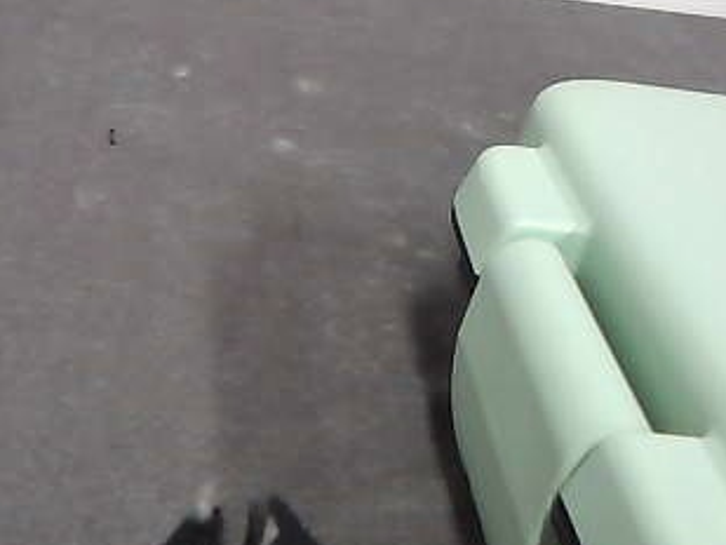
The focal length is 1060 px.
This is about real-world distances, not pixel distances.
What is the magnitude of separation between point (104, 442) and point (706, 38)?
54.2 centimetres

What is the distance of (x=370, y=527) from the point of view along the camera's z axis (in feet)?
0.95

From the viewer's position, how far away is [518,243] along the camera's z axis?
0.928 feet

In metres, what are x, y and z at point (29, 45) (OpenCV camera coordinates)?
(-0.165, -0.113, 0.517)

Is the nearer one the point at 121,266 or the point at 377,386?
the point at 377,386

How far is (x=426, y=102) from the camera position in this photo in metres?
0.54

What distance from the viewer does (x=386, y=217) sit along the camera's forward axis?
0.44 meters

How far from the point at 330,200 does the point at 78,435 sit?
176mm

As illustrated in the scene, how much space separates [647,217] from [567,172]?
0.114ft

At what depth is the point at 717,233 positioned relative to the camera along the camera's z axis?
274 mm

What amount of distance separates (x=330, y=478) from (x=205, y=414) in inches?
1.66

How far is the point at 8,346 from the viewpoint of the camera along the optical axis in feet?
1.05

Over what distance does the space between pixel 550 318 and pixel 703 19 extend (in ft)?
1.80

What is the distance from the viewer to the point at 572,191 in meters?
0.30

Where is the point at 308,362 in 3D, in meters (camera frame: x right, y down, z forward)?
(-0.017, 0.029, 0.345)

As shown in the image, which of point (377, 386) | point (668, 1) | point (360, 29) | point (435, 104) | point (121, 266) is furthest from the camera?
point (668, 1)

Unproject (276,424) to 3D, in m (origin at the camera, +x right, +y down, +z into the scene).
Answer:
(-0.026, 0.045, 0.317)

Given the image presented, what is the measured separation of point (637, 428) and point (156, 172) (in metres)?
0.26

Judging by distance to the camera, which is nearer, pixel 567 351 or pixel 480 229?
pixel 567 351

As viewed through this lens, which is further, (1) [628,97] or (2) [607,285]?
(1) [628,97]

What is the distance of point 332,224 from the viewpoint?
1.386 ft

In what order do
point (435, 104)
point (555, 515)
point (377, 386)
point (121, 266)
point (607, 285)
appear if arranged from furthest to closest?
point (435, 104) > point (121, 266) > point (377, 386) > point (607, 285) > point (555, 515)

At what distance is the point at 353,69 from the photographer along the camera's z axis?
56.4 centimetres
